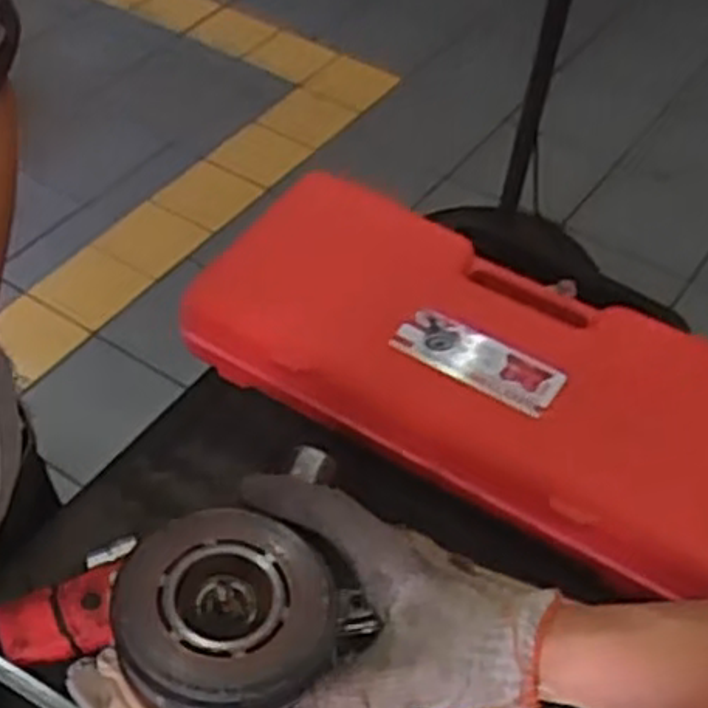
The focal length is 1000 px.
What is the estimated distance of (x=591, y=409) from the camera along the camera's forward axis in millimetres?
781

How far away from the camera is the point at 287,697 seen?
1.553 feet

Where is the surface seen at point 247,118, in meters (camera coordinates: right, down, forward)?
(-0.295, -0.635, 2.782)

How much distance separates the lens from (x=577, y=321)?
2.734ft

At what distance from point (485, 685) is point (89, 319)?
1781mm

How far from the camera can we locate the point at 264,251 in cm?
86.8

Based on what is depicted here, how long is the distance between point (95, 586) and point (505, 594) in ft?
0.975

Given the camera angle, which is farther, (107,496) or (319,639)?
(107,496)

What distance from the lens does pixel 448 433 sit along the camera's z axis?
2.549 ft

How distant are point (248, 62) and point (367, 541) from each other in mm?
2467

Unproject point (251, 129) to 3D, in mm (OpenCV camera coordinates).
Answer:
(-277, -596, 2736)

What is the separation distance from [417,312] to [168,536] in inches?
14.50

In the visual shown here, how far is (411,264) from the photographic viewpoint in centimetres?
88.0

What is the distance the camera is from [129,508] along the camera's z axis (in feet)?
2.458

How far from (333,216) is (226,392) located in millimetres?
179

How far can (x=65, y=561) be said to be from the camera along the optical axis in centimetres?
71.2

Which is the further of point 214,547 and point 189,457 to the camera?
point 189,457

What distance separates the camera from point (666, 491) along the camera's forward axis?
735 mm

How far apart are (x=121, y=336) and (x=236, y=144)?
2.276 ft

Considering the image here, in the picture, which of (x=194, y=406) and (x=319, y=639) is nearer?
(x=319, y=639)

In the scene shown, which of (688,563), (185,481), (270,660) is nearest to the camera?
(270,660)

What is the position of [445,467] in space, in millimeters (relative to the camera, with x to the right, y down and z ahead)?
(68, 86, 769)

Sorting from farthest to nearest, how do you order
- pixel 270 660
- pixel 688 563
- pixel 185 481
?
1. pixel 185 481
2. pixel 688 563
3. pixel 270 660
